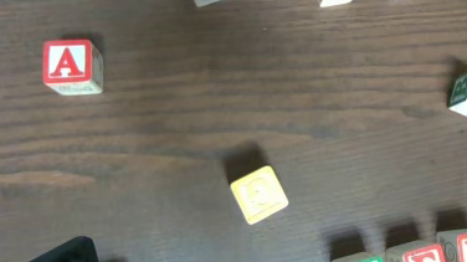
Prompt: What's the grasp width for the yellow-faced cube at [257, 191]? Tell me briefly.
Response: Just about 3.0 cm.

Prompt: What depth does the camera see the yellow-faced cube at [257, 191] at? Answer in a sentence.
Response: I'd estimate 27.0 cm.

